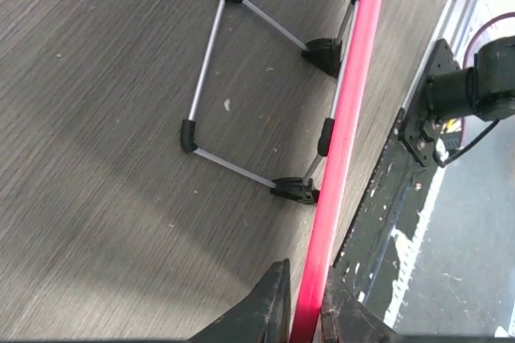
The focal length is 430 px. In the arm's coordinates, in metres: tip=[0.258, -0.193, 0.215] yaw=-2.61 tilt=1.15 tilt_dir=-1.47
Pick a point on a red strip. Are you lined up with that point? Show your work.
Red strip: pixel (324, 233)
Going straight down, the gripper lands at: (103, 267)
Offset right in the picture ≈ -0.018 m (as if seen from straight overhead; perspective puts the point's pixel right of the landing spot)
Offset up in the picture ≈ 0.011 m
Picture right, in the arm's axes = (cos(yaw), sin(yaw)) = (cos(-2.61), sin(-2.61)) = (-0.862, -0.507)
Picture up, in the arm's axes = (-sin(yaw), cos(yaw)) = (0.507, -0.862)
Move = offset right · picture right + offset up · picture up = -0.018 · (-0.862, -0.507) + 0.011 · (0.507, -0.862) = (0.021, 0.000) m
Target = tip + move = (0.258, -0.193) + (0.021, 0.000) = (0.279, -0.193) m
Length of the move = √(0.021² + 0.000²) = 0.021 m
Lined up (within 0.02 m)? 0.021 ≥ 0.02, so no
